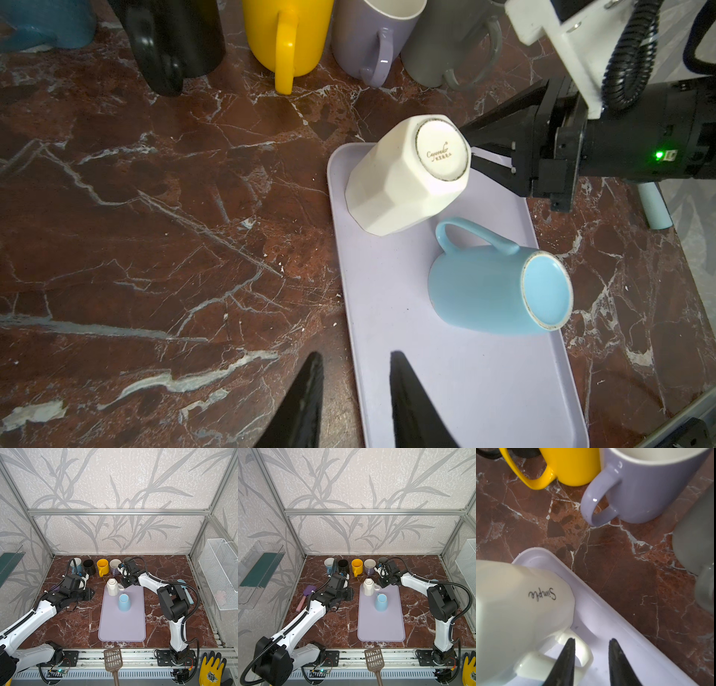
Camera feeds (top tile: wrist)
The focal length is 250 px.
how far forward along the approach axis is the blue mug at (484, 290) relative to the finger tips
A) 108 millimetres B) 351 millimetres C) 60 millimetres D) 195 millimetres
A

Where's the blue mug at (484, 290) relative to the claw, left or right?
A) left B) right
B

